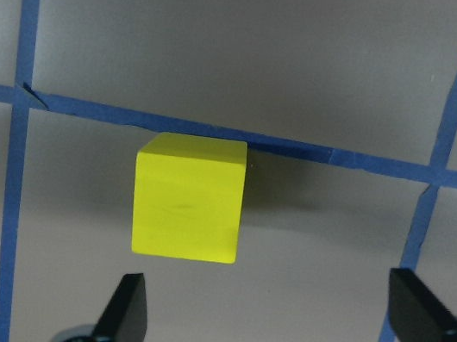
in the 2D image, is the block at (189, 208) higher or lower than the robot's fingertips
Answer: Higher
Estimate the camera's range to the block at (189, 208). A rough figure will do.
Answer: 0.18 m
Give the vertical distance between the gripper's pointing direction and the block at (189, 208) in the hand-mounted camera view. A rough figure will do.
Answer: 0.02 m up
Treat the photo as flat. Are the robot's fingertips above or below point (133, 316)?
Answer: Above
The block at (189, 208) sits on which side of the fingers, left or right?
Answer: Left
